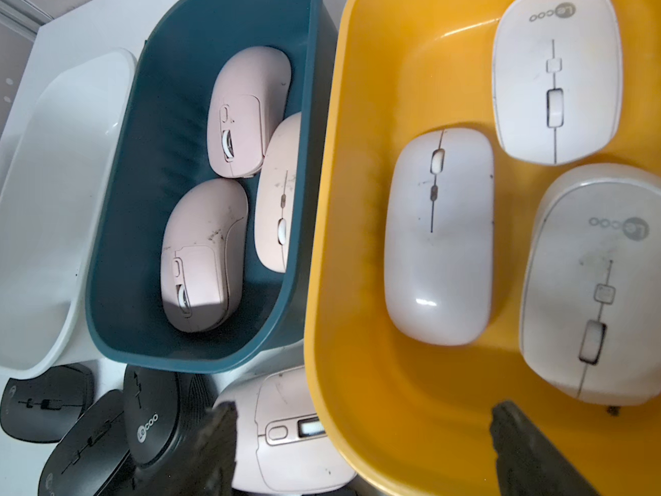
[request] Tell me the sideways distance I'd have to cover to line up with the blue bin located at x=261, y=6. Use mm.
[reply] Should be 79 millimeters to the left.
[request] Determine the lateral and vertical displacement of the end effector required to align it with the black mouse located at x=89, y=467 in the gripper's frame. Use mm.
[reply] You'd go 195 millimeters to the left and 161 millimeters down.
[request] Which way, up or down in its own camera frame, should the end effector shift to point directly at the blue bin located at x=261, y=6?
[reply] I'd say up.
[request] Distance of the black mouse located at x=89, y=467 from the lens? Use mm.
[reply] 239 millimeters, roughly.
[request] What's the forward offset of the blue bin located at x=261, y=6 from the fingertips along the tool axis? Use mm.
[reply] I'd say 228 millimeters.
